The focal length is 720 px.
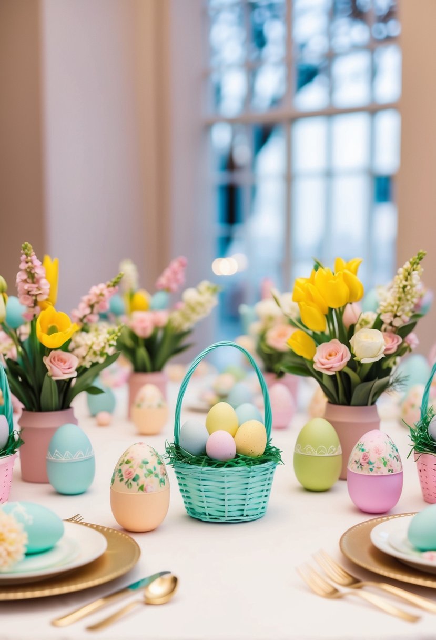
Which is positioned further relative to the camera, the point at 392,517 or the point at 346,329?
the point at 346,329

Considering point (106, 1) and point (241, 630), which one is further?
point (106, 1)

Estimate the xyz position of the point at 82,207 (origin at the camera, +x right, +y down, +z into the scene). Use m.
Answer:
(-0.76, -0.63, 4.04)

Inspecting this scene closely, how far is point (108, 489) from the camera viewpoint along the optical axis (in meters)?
1.26

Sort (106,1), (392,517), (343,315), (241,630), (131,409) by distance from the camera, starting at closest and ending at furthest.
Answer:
1. (241,630)
2. (392,517)
3. (343,315)
4. (131,409)
5. (106,1)

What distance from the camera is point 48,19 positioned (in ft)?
12.3

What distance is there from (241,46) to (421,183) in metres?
1.80

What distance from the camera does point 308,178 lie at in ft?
15.0

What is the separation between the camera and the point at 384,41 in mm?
4223

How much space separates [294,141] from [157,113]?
34.6 inches

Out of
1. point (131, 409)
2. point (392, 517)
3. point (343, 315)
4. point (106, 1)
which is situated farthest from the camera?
point (106, 1)

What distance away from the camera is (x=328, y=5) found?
4332 millimetres

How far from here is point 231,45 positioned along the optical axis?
4742mm

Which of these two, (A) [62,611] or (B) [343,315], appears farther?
(B) [343,315]

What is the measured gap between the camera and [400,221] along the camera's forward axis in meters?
3.65

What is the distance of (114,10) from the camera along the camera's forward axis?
4.28m

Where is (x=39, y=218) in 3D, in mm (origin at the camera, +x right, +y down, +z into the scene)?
(-938, -536, 3805)

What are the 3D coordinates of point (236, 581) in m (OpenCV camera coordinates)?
(0.02, 0.31, 0.87)

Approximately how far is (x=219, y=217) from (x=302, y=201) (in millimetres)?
608

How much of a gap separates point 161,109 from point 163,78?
0.19 m

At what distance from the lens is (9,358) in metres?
1.41

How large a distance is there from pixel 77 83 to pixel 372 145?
1.75 meters

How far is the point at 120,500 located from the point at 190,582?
0.20 metres
